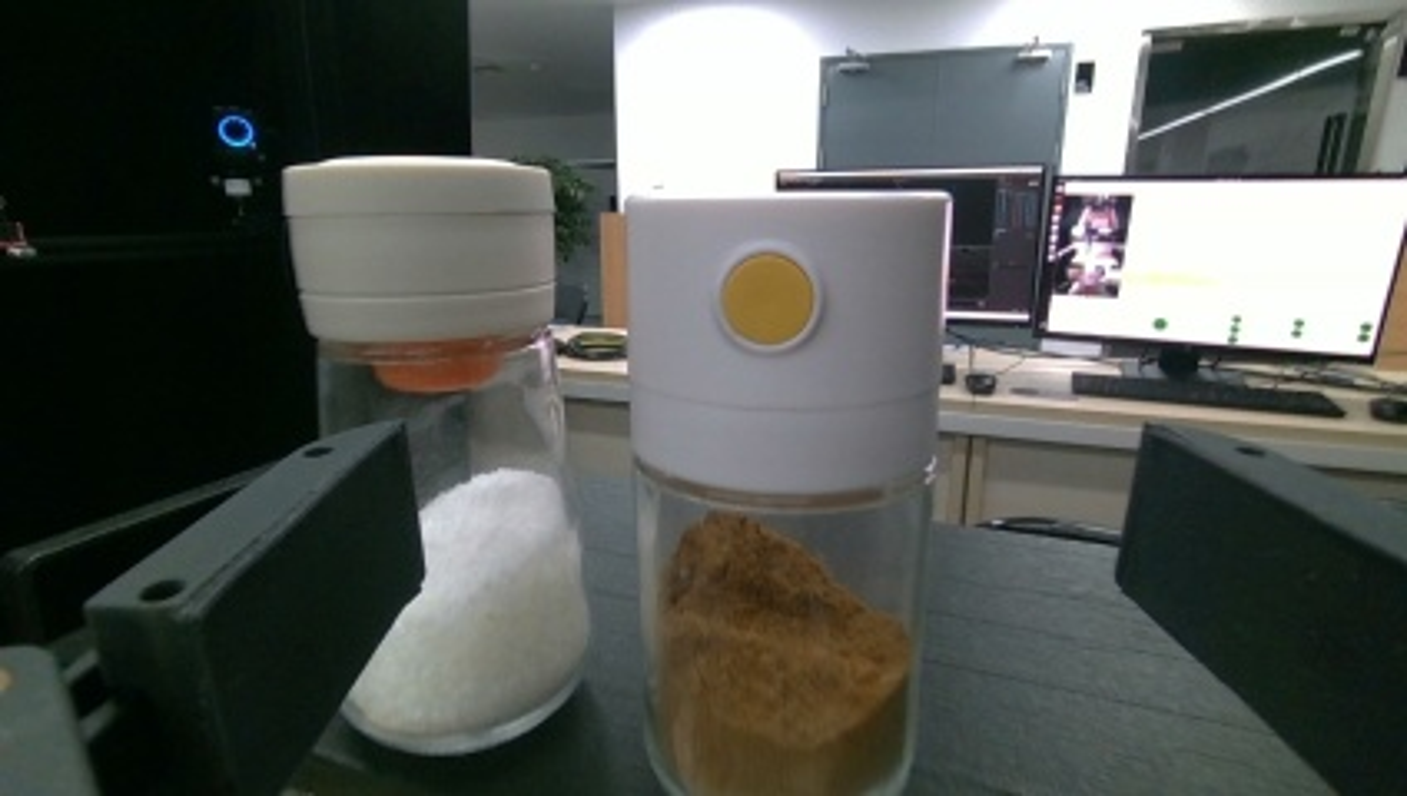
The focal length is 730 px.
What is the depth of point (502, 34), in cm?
429.0
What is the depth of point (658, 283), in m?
0.128
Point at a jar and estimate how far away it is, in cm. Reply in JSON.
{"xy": [784, 283], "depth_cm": 11.8}
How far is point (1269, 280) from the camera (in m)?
1.375
